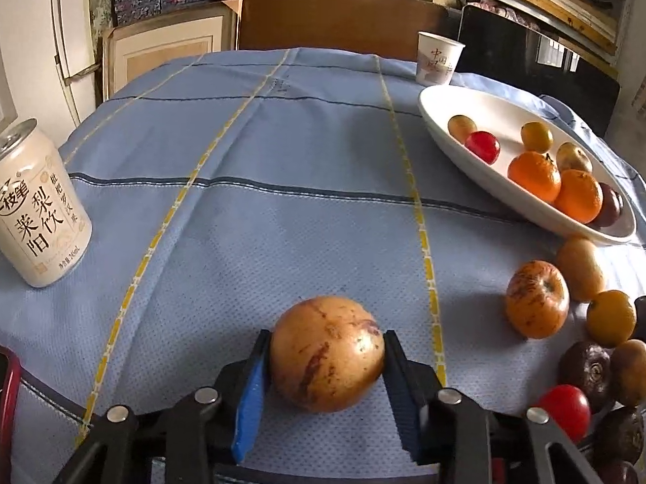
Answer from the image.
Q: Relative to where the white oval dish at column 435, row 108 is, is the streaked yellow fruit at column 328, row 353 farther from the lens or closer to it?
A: closer
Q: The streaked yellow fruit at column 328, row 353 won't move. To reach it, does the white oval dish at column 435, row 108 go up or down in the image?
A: down
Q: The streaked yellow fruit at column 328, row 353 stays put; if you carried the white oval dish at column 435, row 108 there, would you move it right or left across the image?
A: left
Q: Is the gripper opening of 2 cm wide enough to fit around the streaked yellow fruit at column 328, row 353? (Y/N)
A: N
